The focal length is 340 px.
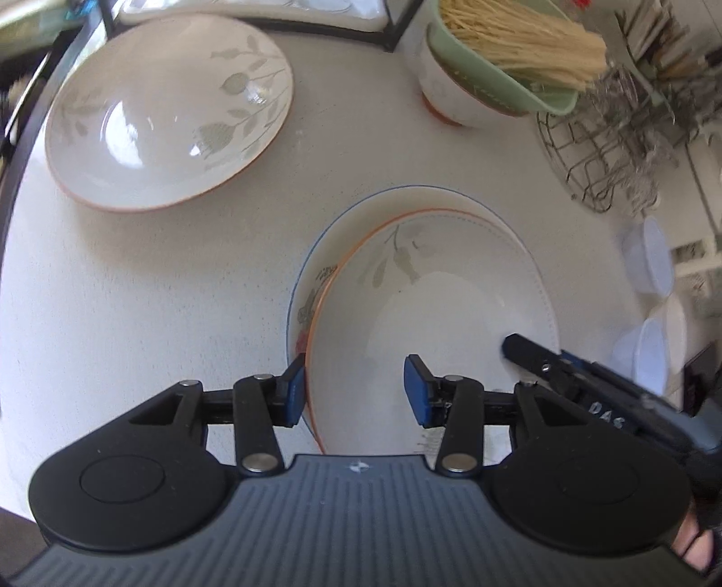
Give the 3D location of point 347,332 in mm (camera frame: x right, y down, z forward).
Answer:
(-7, 26, 180)

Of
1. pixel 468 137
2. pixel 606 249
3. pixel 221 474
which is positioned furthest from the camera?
pixel 606 249

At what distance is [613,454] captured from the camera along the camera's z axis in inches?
2.01

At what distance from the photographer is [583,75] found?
18.4 centimetres

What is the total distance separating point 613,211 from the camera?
1.233 feet

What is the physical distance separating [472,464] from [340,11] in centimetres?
36.9

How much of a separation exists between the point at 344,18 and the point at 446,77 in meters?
0.133

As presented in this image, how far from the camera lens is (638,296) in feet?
1.195

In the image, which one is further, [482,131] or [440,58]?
[482,131]

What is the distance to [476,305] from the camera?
0.217 meters

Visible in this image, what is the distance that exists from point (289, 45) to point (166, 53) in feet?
0.368

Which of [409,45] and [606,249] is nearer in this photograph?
[409,45]

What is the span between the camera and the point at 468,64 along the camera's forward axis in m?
0.192

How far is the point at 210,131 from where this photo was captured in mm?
206

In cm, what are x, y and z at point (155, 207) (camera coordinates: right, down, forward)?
(-11.1, -4.1, 15.6)

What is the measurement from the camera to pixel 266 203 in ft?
0.708

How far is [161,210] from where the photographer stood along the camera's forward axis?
19.0 centimetres

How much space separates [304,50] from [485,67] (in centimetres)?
16.5

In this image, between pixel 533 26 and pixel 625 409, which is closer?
pixel 625 409

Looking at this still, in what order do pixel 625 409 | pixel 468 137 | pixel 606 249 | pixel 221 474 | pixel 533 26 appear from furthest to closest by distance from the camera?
pixel 606 249 > pixel 468 137 > pixel 533 26 > pixel 625 409 > pixel 221 474

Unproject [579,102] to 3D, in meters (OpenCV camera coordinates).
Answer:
(0.259, -0.214, 0.293)

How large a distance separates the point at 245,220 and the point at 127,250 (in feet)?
0.273

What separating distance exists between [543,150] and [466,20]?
0.690ft
